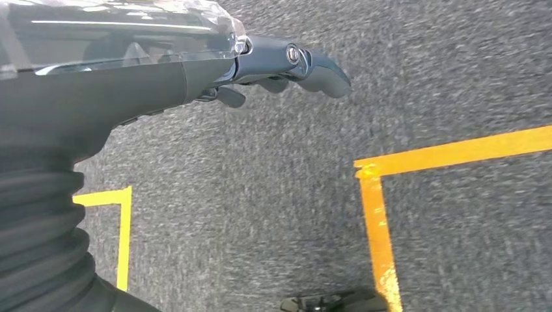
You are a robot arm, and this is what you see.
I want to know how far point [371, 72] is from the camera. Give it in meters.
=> 0.30m
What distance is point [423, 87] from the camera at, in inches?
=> 11in
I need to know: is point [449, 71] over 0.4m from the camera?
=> no
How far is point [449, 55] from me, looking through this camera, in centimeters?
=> 27cm
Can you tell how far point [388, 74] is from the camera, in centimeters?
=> 30cm
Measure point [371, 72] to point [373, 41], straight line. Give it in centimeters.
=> 3cm
